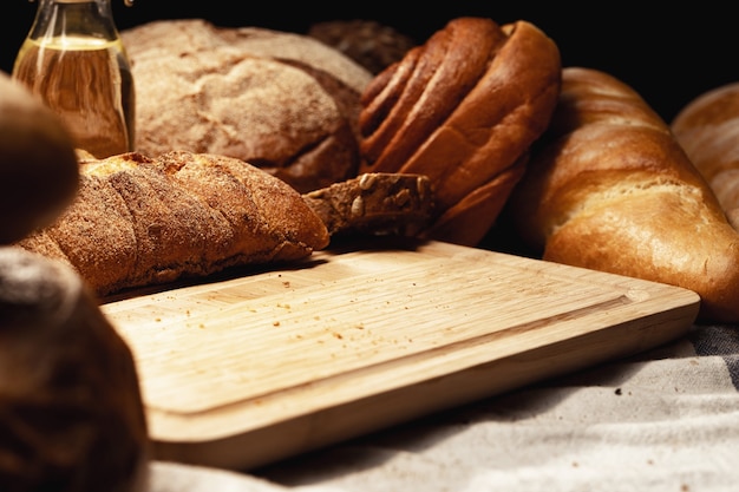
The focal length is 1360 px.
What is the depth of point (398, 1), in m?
1.52
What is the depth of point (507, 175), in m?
1.11
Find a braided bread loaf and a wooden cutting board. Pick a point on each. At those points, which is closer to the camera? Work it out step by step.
Braided bread loaf: pixel (463, 117), depth ≈ 110.8 cm
Wooden cutting board: pixel (371, 345), depth ≈ 79.8 cm
Comparison: 79.8 < 110.8
Answer: wooden cutting board
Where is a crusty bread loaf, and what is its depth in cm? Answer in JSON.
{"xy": [177, 220], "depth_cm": 92.7}
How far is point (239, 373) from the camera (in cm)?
75.3
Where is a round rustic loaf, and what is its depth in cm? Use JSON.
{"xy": [247, 97], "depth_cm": 115.1}
